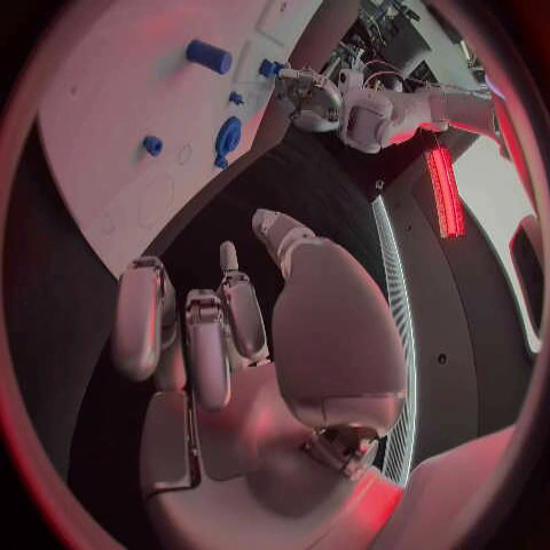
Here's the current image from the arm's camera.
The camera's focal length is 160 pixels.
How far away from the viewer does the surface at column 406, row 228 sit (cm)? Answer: About 159.0 cm.
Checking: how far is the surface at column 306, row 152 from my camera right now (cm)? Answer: About 168.0 cm.
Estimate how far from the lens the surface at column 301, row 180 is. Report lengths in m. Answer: About 1.394 m.
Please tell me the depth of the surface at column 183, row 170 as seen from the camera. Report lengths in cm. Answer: About 18.4 cm.
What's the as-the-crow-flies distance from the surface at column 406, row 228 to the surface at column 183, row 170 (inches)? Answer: About 95.9 in.
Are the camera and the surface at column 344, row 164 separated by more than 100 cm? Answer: Yes.
